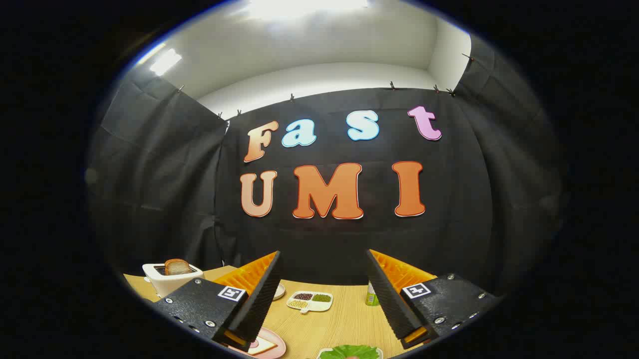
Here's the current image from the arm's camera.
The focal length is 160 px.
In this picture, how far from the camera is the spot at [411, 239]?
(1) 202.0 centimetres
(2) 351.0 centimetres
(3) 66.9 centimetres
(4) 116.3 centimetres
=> (3) 66.9 centimetres
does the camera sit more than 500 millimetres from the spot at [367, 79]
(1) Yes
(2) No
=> (1) Yes
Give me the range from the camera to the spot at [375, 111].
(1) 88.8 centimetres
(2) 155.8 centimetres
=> (1) 88.8 centimetres
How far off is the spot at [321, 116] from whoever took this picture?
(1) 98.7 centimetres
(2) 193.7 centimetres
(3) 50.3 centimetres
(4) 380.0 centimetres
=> (1) 98.7 centimetres
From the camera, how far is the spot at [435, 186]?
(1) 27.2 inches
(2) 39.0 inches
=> (1) 27.2 inches
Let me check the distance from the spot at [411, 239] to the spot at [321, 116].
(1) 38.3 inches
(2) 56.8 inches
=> (1) 38.3 inches
